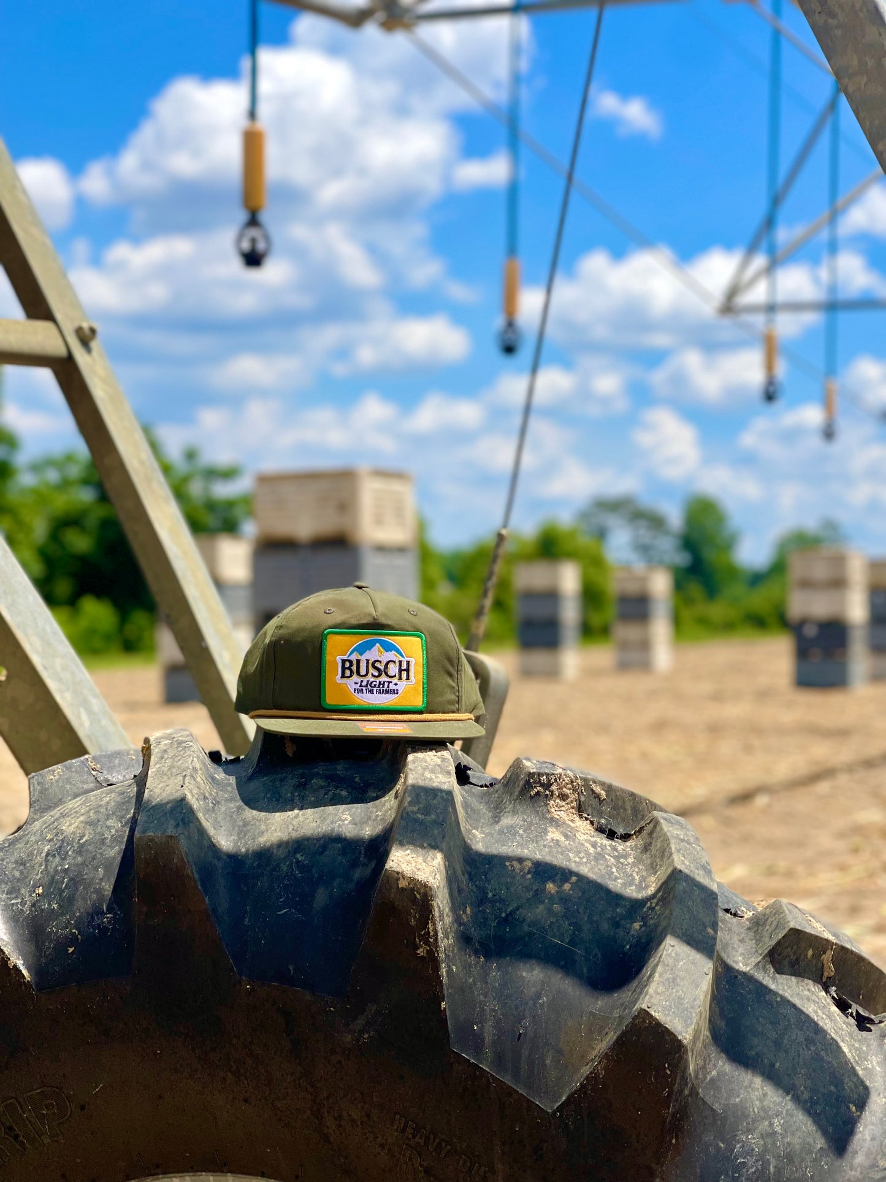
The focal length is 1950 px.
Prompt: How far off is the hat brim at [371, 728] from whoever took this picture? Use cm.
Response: 145.8

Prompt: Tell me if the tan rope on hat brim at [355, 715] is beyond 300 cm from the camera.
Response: no

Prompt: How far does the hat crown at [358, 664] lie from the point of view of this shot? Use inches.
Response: 57.9

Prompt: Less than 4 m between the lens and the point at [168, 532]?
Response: yes

